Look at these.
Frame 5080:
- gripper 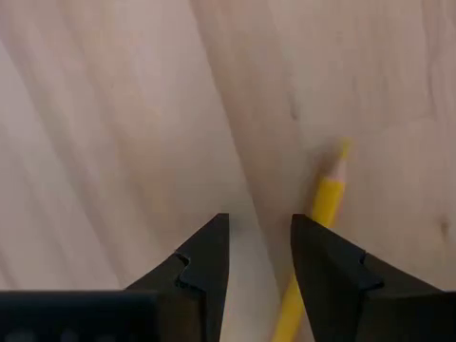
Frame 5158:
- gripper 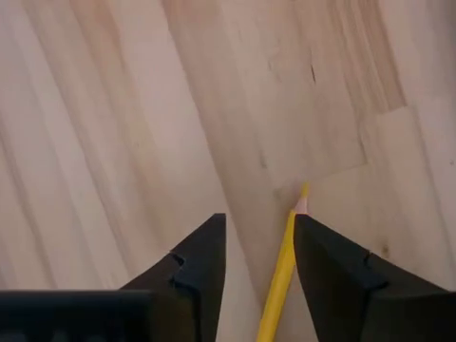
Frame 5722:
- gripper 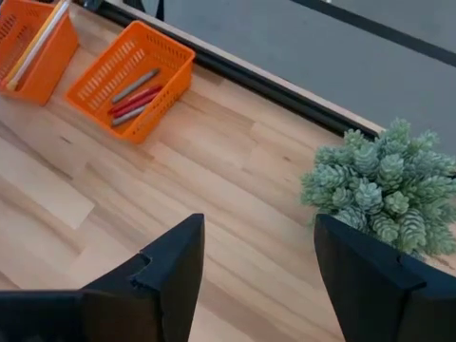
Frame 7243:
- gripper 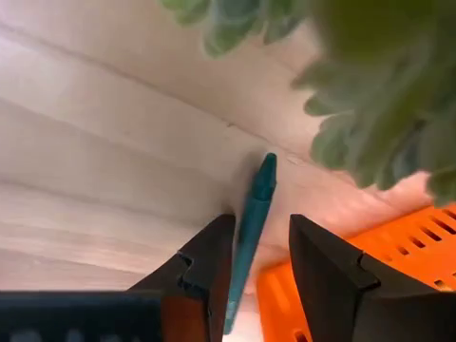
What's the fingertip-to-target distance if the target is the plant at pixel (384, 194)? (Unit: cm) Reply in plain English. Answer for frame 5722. The fingertips are 19.0 cm from the plant at pixel (384, 194).
